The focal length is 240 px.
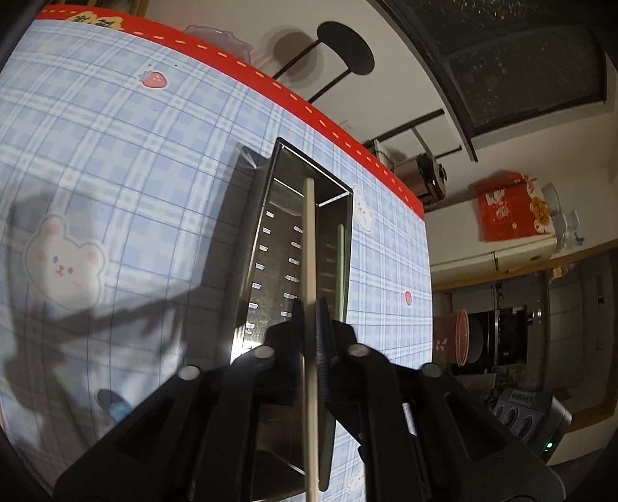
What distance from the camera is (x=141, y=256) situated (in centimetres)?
12.6

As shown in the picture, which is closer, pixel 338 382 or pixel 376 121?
pixel 338 382

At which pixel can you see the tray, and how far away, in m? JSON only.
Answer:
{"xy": [251, 246], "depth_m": 0.144}

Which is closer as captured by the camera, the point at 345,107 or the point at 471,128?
the point at 345,107

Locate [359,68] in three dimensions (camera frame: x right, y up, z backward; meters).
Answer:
(0.174, 0.619, -0.640)

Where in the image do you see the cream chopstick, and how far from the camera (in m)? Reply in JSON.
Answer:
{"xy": [310, 246], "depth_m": 0.133}

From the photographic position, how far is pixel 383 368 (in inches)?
2.66

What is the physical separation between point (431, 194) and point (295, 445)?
3.873 feet

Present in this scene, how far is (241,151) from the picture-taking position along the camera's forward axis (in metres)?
0.20

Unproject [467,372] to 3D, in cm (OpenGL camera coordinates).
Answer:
(229.4, -180.0, -254.5)

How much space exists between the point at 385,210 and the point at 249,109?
258mm

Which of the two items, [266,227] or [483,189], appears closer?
[266,227]

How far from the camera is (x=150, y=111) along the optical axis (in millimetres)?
139

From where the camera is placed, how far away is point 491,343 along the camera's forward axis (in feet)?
7.90

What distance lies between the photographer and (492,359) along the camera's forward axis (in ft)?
7.63

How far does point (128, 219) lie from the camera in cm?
12.3

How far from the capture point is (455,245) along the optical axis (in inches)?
58.39

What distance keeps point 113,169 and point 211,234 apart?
0.09 m

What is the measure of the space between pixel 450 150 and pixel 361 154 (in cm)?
127.2
